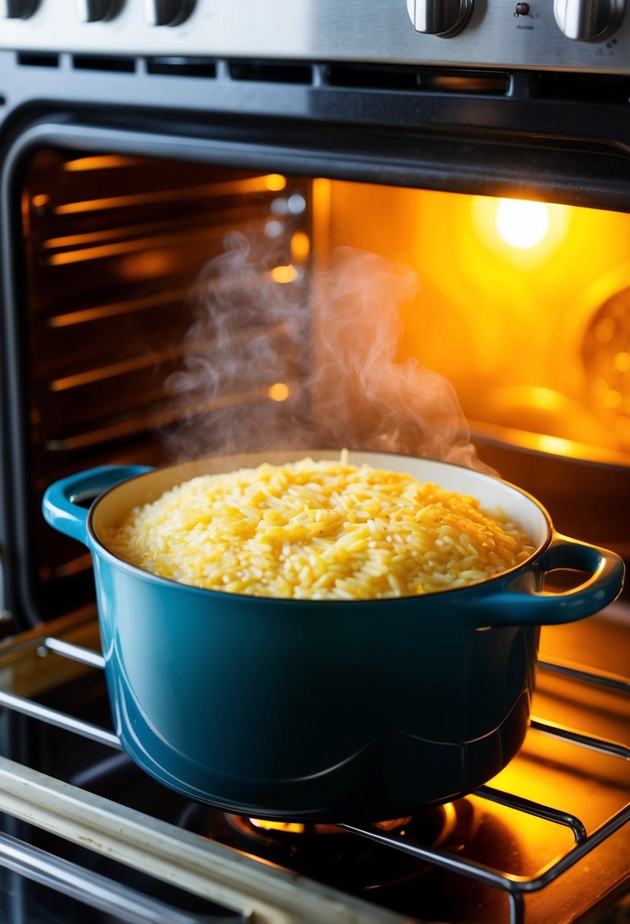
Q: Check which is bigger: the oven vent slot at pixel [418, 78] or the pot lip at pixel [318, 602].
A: the pot lip
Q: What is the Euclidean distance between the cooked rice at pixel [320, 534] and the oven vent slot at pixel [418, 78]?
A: approximately 26.4 cm
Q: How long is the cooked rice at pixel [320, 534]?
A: approximately 23.2 cm
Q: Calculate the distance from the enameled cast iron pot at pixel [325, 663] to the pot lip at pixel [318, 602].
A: approximately 3.6 cm
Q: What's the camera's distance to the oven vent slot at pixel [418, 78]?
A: approximately 95.5 cm
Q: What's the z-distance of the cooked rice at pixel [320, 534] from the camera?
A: approximately 93.5 cm
